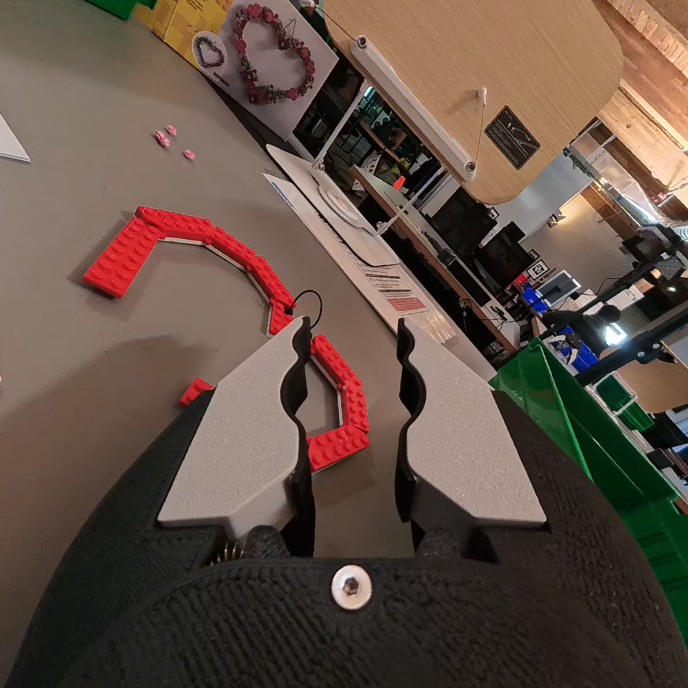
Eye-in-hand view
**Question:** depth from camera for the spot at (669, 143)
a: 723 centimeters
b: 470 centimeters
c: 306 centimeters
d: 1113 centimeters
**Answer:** b: 470 centimeters

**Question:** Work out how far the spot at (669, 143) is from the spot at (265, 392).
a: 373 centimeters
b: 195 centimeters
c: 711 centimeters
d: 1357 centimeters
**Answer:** c: 711 centimeters

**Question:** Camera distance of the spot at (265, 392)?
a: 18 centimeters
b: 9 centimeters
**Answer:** b: 9 centimeters

